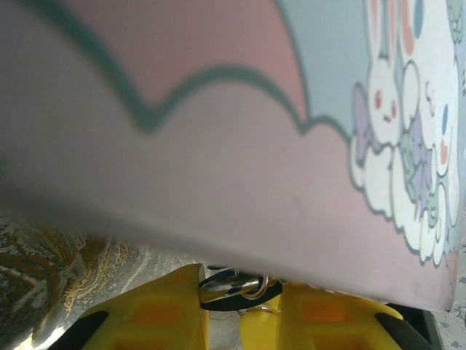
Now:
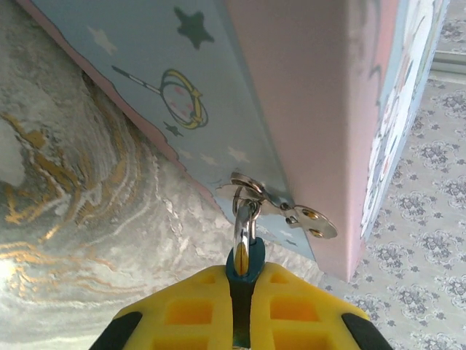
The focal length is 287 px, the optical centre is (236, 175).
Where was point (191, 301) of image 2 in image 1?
moved
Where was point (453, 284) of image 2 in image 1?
out of view
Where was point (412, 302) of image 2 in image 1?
out of view
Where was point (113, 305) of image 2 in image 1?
out of view
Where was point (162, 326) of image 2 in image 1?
on the gripper
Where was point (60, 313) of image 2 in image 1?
out of view
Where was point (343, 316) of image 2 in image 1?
on the gripper
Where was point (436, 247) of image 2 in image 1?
out of view
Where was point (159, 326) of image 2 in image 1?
on the gripper
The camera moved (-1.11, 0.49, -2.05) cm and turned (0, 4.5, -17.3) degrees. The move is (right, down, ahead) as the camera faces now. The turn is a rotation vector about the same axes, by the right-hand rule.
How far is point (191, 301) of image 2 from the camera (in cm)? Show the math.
Match in image 1: it moved, so can't triangulate
Depth ≈ 7.1 cm
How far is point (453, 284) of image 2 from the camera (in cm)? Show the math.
Match in image 1: out of view, so can't triangulate
Depth ≈ 52.7 cm
